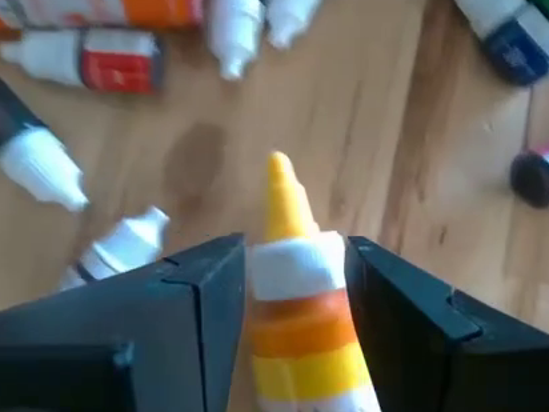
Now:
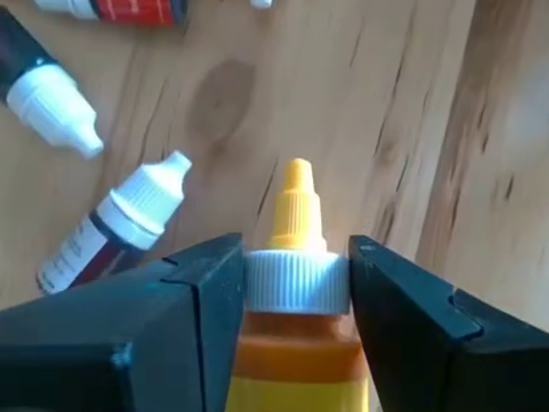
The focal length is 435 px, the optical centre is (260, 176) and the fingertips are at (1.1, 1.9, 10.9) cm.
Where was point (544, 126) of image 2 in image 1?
[467, 182]
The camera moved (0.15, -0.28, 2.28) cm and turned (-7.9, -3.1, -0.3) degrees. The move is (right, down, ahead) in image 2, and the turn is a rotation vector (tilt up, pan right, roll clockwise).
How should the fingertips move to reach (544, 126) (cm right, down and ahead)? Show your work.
Same point in image 1: (467, 182)
Lens distortion: small
Without the rotation = (467, 182) rotated by (7.9, 3.1, 0.3) degrees = (499, 122)
Parallax in x = 499 - 544 = -45 px
Pixels from centre = 499 - 260 = 239 px
Depth = (focal length * move right - pixels from centre * move ahead) / parallax = (435 * 0.15 - 239 * 2.28) / (-45) = (65.25 - 544.92) / (-45) = -479.67 / (-45) = 10.7 cm
Right of the camera = (x - centre x) * depth / focal length = (544 - 260) * 10.7 / 435 = 7.0 cm
Down from the camera = (y - centre y) * depth / focal length = (126 - 176) * 10.7 / 435 = -1.2 cm
From the fingertips = (right, down, depth) - fingertips = (7.0, -1.2, 10.7) - (1.1, 1.9, 10.9) = (5.9, -3.1, -0.2) cm
Between the fingers? no
